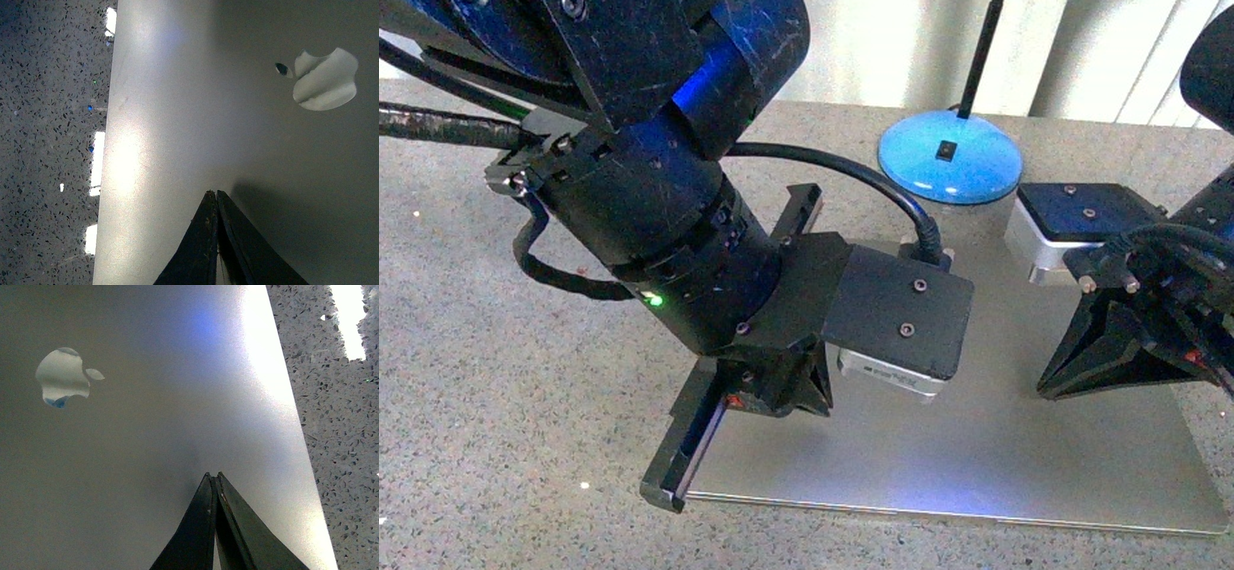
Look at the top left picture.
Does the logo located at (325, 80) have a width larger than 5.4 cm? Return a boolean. False
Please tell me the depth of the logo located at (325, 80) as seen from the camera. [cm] The depth is 10.7 cm.
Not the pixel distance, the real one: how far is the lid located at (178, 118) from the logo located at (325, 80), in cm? Just about 7.0 cm.
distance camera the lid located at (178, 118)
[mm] That's 115 mm.
